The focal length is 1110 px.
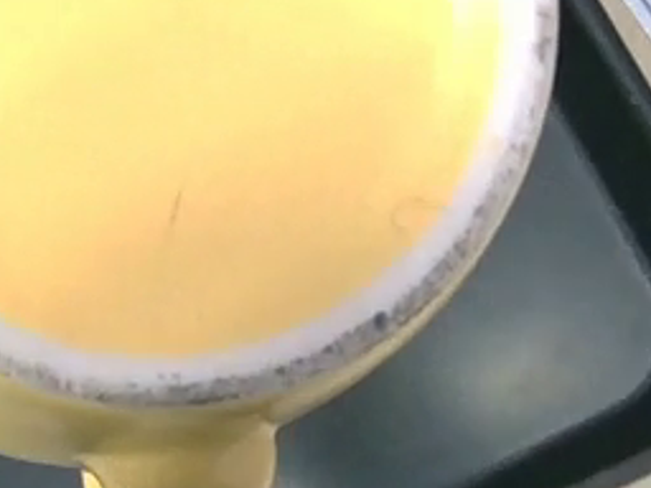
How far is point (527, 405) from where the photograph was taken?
28.9 centimetres

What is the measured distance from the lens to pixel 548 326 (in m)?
0.293

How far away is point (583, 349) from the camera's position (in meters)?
0.291

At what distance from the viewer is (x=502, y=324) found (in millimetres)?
294

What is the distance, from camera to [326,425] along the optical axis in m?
0.292
